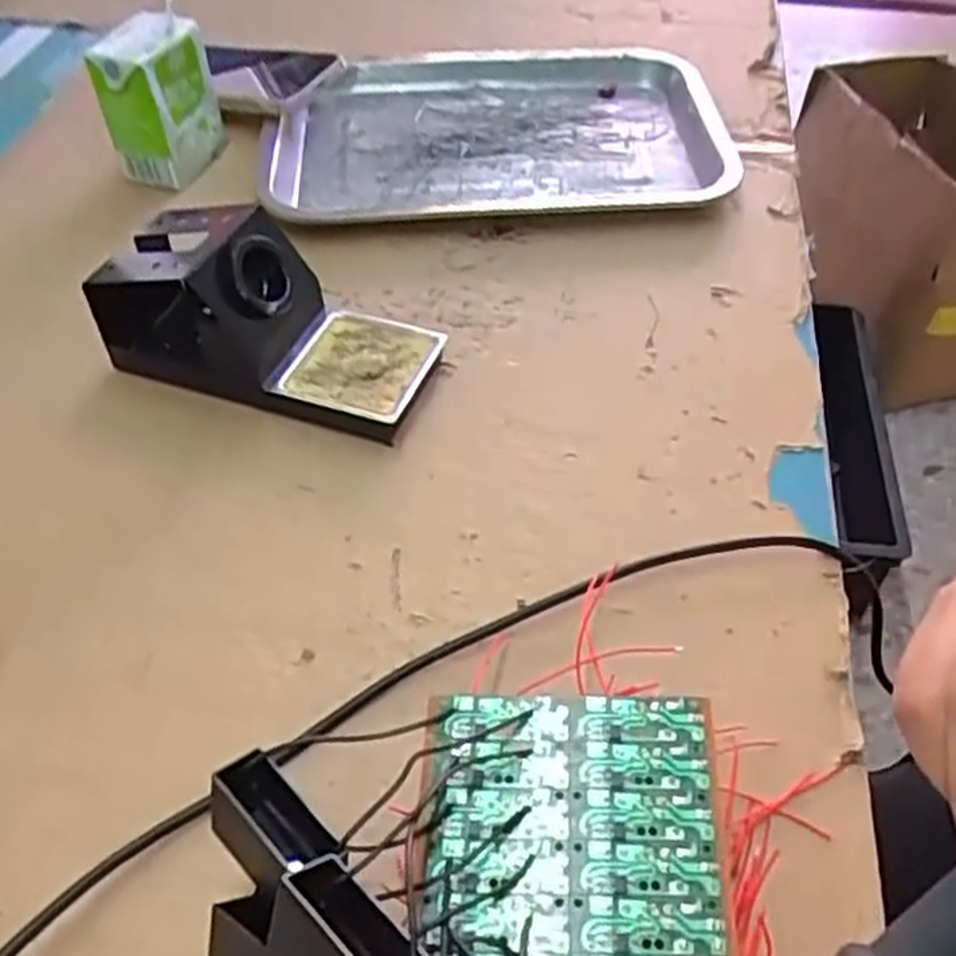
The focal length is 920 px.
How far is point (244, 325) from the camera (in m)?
0.429
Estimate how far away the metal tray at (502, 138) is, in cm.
63.7
